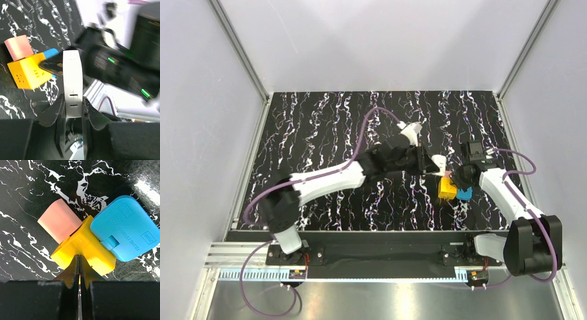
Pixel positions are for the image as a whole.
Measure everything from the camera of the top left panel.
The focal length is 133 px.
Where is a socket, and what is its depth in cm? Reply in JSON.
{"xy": [28, 72], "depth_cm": 24.9}
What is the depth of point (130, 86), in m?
0.18
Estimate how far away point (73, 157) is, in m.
0.45
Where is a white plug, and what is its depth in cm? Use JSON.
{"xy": [71, 79], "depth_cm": 11.8}
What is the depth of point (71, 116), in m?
0.14
